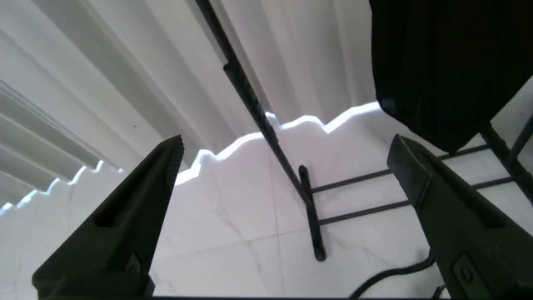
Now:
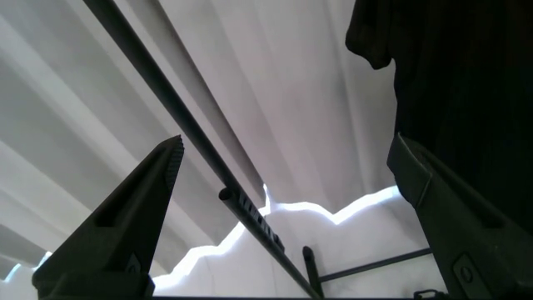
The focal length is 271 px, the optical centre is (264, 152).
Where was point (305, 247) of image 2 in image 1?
[301, 166]
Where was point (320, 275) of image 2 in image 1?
[312, 187]
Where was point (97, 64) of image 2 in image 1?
out of view
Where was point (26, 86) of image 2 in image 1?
out of view
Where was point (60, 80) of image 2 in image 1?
out of view
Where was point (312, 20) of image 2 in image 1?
out of view
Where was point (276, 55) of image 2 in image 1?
out of view
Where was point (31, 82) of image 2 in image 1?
out of view
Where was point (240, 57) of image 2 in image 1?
out of view
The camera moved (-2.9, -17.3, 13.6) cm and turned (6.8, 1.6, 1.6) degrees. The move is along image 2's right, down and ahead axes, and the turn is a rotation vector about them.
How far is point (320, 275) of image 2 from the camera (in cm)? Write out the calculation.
In image 1: (312, 187)
Lens distortion: small
Corrected for the turn = (312, 187) rotated by (-6.8, -1.6, -1.6) degrees = (307, 219)
Parallax in y = 219 - 275 = -56 px
Pixels from centre = 219 - 152 = 67 px
Depth = (focal length * move down - pixels from centre * move ahead) / parallax = (271 * (-17.3) - 67 * 13.6) / (-56) = (-4688.3 - 911.2) / (-56) = -5599.5 / (-56) = 100.0 cm
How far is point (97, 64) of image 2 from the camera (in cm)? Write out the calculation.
In image 1: out of view, so can't triangulate
Estimated depth ≈ 67.8 cm
